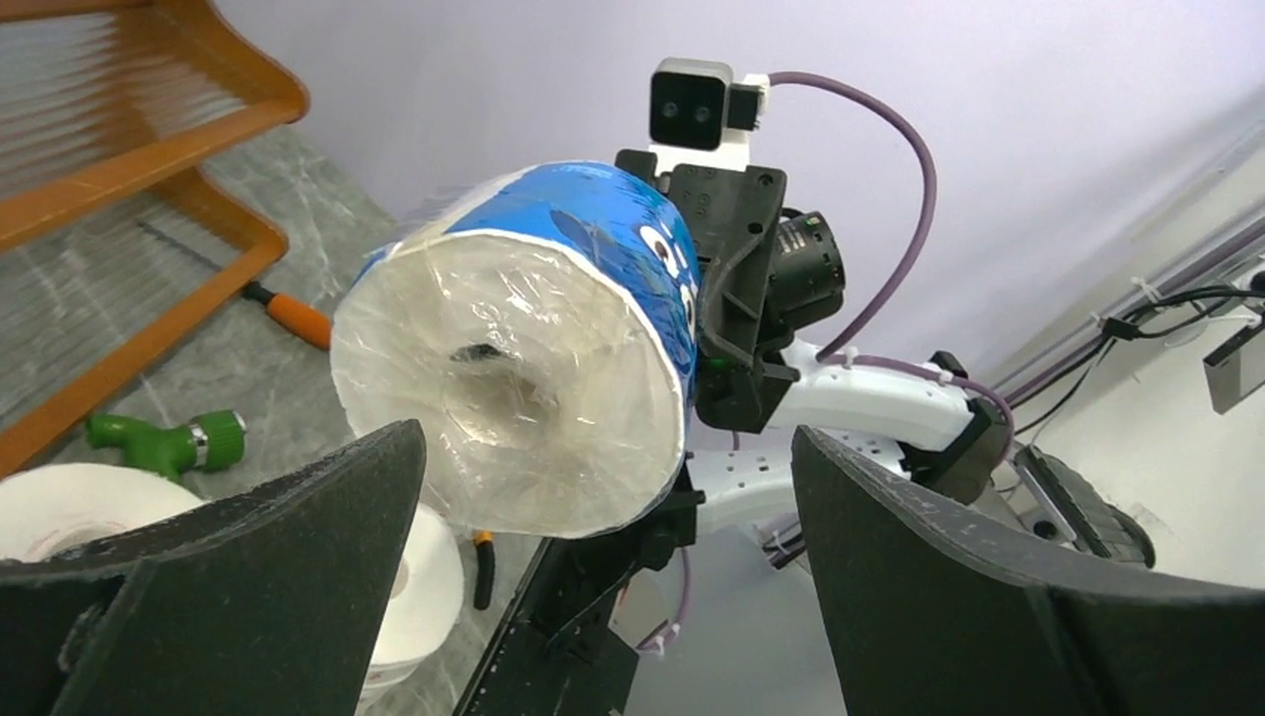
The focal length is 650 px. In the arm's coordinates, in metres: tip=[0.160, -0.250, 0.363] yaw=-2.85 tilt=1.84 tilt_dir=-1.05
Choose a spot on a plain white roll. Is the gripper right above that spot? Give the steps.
Plain white roll: at (76, 503)
Spot straight below the gripper: below the picture
Offset right in the picture ≈ -0.117 m
Offset up in the picture ≈ 0.086 m
Picture right, in the arm's axes = (cos(yaw), sin(yaw)) = (cos(-2.85), sin(-2.85)) = (-0.958, -0.287)
Picture up, in the arm's axes = (-sin(yaw), cos(yaw)) = (0.287, -0.958)
Move = offset right × picture right + offset up × picture up = -0.117 × (-0.958, -0.287) + 0.086 × (0.287, -0.958) = (0.137, -0.049) m
Goal = tip + move = (0.160, -0.250) + (0.137, -0.049) = (0.297, -0.299) m
Distance to move = √(0.137² + (-0.049)²) = 0.145 m
Lined up (within 0.02 m)? 0.145 ≥ 0.02, so no
